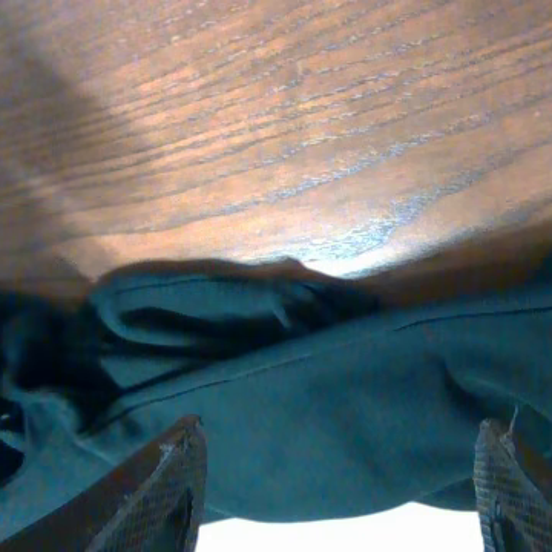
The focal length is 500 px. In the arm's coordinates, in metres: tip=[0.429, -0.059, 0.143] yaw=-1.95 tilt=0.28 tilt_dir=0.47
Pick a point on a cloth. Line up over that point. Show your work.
Cloth: at (341, 390)
Spot straight below the gripper: (410, 270)
Offset right in the image ≈ -0.030 m
Offset up in the image ≈ -0.058 m
Image right, in the arm's axes = (cos(yaw), sin(yaw)) = (cos(-1.95), sin(-1.95)) = (-0.370, -0.929)
Image up, in the arm's axes = (-sin(yaw), cos(yaw)) = (0.929, -0.370)
Move = offset right × image right + offset up × image up = -0.030 × (-0.370, -0.929) + (-0.058) × (0.929, -0.370) = (-0.043, 0.049) m
Goal = tip + move = (0.429, -0.059) + (-0.043, 0.049) = (0.386, -0.010) m
Length of the move = √((-0.043)² + 0.049²) = 0.065 m
Already lined up (within 0.02 m)? 0.065 ≥ 0.02, so no
